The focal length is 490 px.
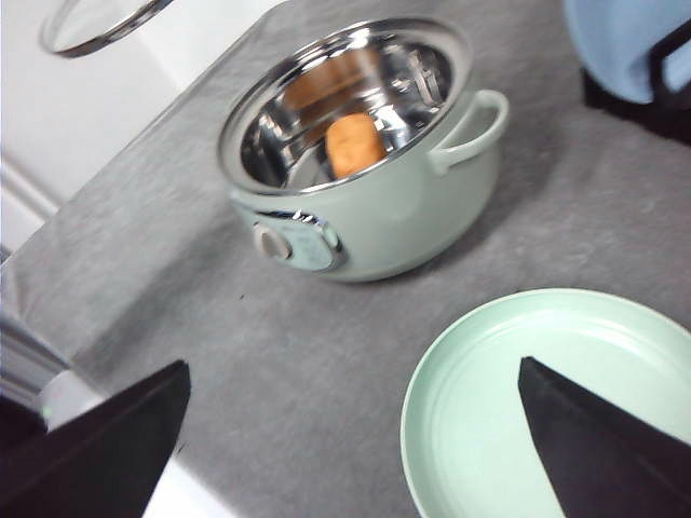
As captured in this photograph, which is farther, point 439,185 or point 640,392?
point 439,185

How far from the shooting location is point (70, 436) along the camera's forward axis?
85mm

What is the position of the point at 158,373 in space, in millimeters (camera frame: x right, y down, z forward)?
(-46, 27, 115)

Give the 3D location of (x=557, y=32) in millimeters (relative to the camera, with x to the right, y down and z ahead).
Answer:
(244, -272, 592)

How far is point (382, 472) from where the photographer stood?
0.346 metres

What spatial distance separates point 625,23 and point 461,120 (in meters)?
0.199

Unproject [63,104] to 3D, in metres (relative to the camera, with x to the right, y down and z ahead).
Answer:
(-0.742, -0.390, 1.246)

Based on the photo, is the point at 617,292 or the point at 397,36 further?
the point at 397,36

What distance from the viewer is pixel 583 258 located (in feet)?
1.283

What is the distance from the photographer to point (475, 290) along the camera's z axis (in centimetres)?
40.9

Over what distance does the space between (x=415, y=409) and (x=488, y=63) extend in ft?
1.487

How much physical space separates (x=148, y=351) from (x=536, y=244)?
0.399 m

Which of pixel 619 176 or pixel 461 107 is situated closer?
pixel 461 107

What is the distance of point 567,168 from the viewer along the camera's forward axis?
17.91 inches

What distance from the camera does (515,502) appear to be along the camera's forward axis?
0.976 feet

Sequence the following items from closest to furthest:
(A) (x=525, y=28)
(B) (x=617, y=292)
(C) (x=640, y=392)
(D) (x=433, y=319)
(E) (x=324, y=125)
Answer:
(C) (x=640, y=392), (B) (x=617, y=292), (D) (x=433, y=319), (E) (x=324, y=125), (A) (x=525, y=28)

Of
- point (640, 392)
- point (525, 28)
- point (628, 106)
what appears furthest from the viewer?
point (525, 28)

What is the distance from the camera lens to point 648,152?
0.431 metres

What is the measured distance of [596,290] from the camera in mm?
370

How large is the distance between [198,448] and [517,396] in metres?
0.266

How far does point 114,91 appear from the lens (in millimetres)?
1357

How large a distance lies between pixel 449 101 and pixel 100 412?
1.070 ft

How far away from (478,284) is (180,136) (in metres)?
0.594
